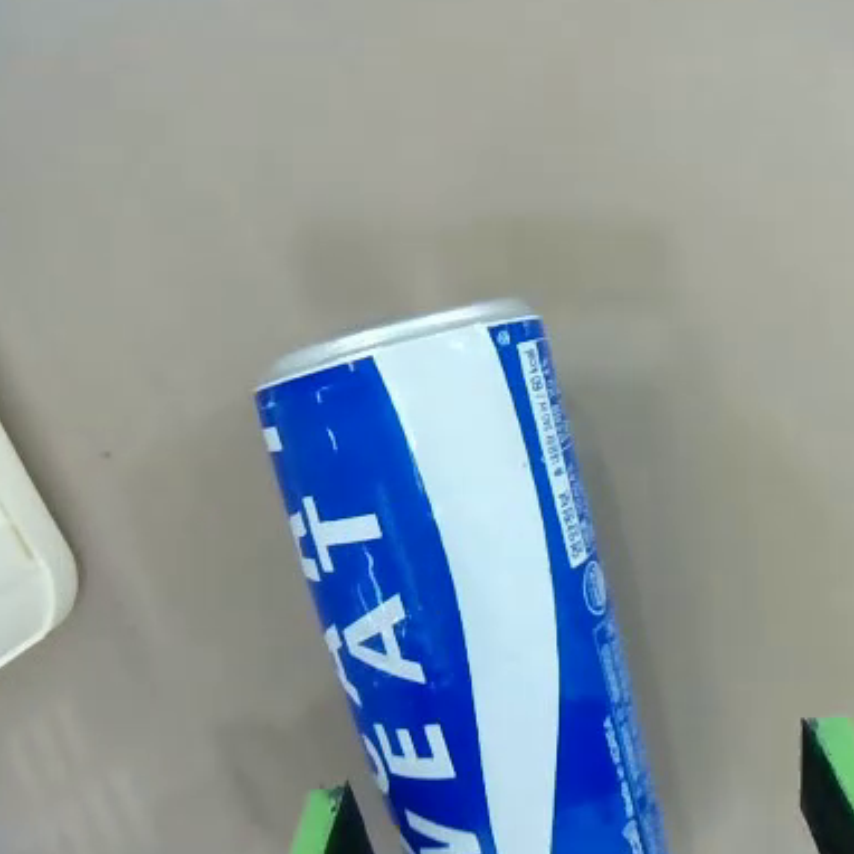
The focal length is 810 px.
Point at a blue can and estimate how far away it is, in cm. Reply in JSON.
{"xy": [416, 434], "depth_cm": 11.8}
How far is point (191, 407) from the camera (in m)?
0.164
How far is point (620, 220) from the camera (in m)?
0.165
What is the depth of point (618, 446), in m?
0.173
